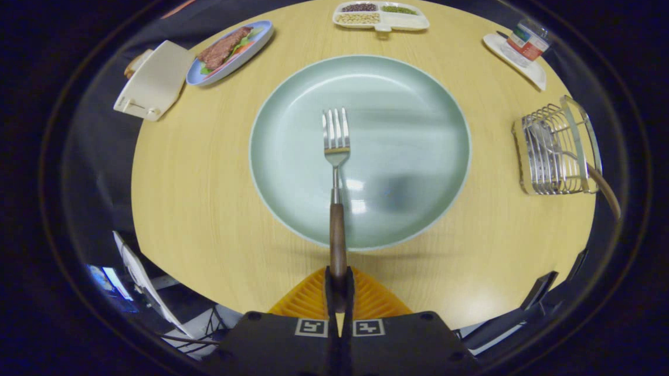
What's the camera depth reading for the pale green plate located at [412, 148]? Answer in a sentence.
I'd say 15.6 cm.
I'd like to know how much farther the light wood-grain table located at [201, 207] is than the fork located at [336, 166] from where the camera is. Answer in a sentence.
The light wood-grain table located at [201, 207] sits 4.8 cm further back.
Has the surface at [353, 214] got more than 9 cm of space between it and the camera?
yes
